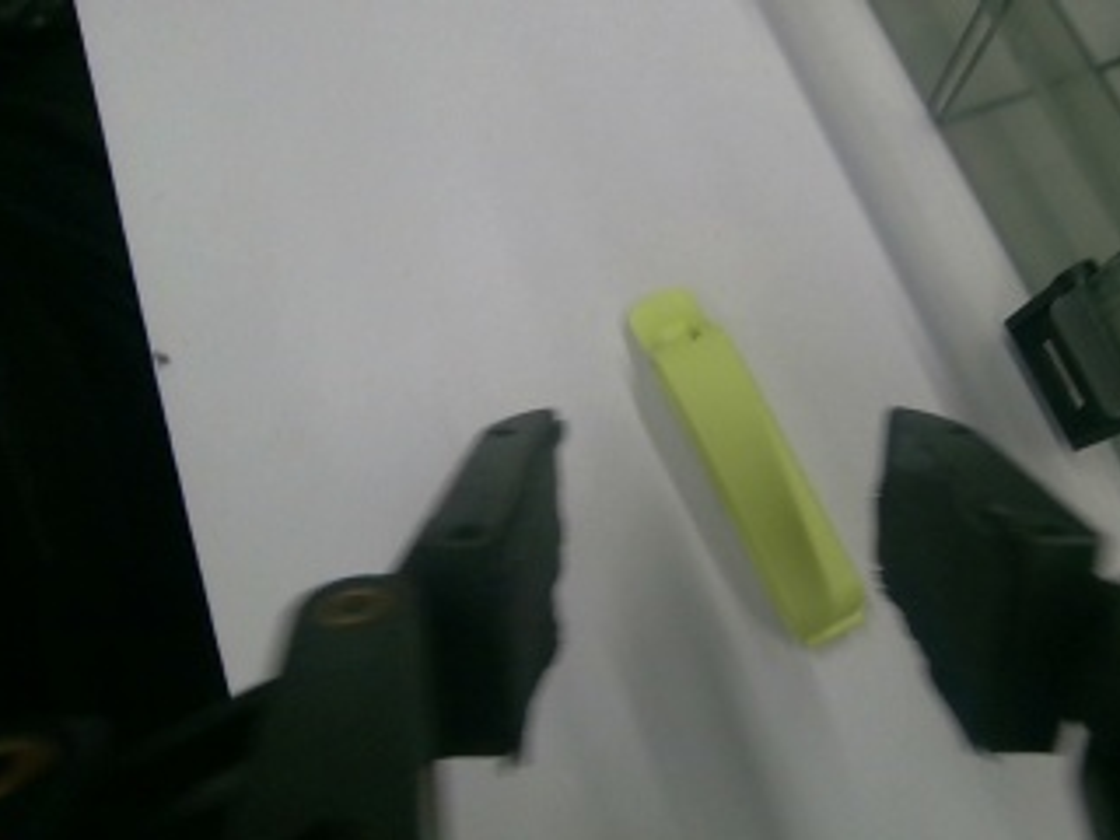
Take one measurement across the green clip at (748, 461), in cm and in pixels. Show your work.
Real size ≈ 6.7 cm
Endpoints: (660, 291), (838, 632)
Size in the image = √((838 - 660)² + (632 - 291)²) = 385 px
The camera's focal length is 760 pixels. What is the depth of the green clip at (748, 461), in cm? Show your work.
Depth = focal length · real size / size in the image = 760 · 6.7 / 385 = 13.2 cm
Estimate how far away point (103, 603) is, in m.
0.171
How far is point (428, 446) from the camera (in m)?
0.139
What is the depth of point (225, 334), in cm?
14.4
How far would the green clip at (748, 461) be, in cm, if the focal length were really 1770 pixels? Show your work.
Depth = focal length · real size / size in the image = 1770 · 6.7 / 385 = 30.8 cm
